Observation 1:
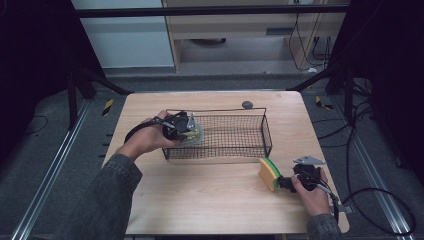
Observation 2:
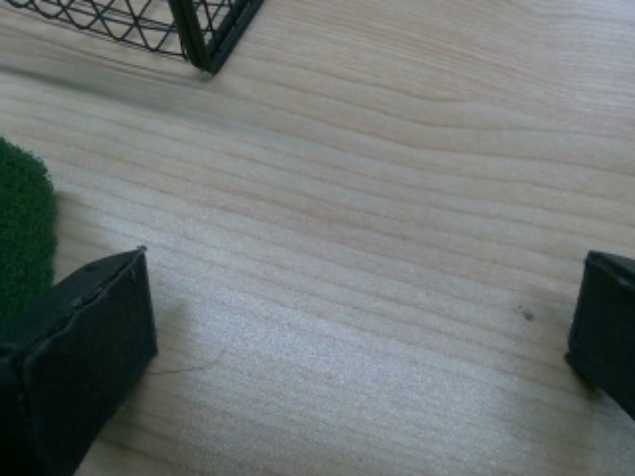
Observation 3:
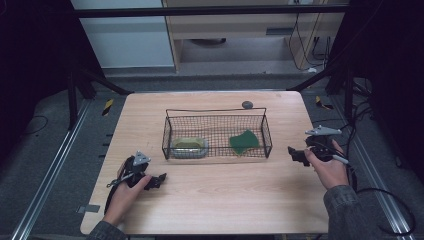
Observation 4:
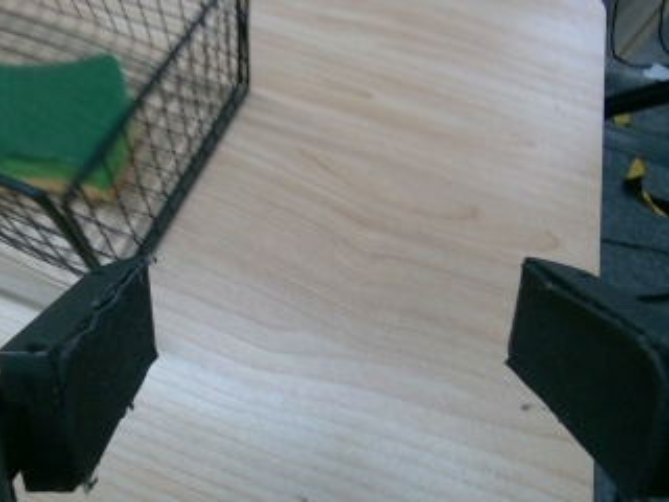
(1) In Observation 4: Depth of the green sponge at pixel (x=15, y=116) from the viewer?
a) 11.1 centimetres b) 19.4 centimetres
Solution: b
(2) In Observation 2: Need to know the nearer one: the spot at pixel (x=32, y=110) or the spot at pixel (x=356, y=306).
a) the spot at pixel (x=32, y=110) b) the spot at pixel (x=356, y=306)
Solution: b
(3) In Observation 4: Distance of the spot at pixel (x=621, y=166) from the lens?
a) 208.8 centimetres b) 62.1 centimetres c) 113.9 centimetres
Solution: c
